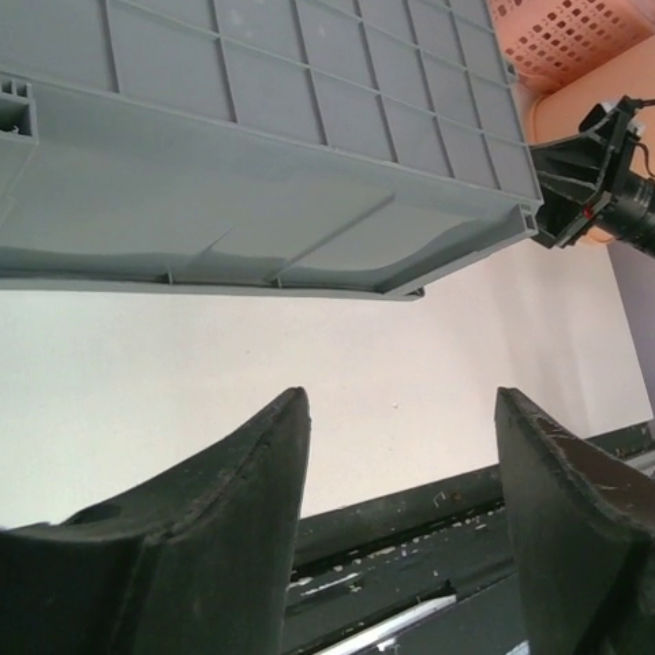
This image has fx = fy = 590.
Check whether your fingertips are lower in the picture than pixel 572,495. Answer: No.
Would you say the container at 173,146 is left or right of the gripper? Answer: The container at 173,146? left.
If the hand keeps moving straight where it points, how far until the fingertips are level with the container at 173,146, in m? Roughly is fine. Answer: The container at 173,146: 0.14 meters.
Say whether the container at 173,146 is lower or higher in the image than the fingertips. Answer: In the image, the container at 173,146 appears higher than the fingertips.
